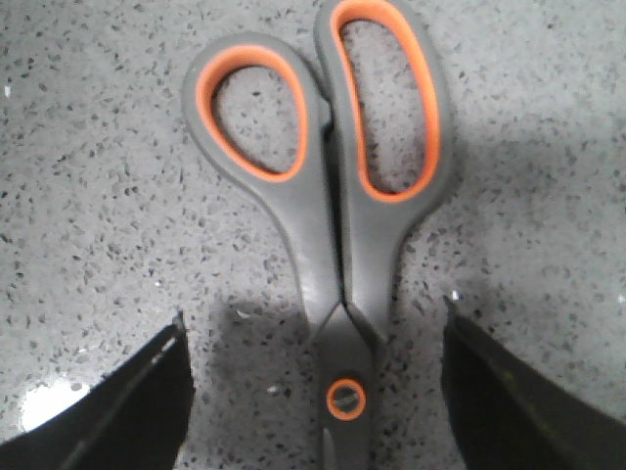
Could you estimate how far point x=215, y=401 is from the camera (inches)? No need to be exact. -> About 5 in
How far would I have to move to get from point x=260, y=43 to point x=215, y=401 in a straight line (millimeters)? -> About 105 mm
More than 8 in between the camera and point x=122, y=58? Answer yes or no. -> No
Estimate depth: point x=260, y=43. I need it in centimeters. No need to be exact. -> About 14 cm
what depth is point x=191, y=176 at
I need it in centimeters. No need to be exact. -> About 15 cm
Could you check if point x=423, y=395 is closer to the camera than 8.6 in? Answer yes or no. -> Yes
